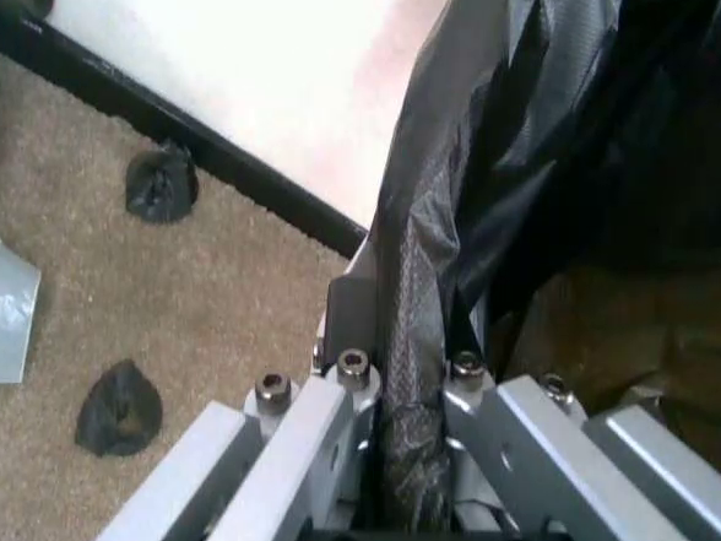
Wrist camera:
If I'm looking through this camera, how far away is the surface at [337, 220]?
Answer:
499 millimeters
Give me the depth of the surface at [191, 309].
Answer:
402 millimeters
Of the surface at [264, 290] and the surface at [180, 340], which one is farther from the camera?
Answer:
the surface at [264, 290]
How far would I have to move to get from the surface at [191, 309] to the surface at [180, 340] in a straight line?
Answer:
26 millimeters
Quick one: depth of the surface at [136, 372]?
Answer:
357 millimeters
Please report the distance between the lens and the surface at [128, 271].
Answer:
376 millimeters
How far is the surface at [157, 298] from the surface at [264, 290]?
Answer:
113 millimeters
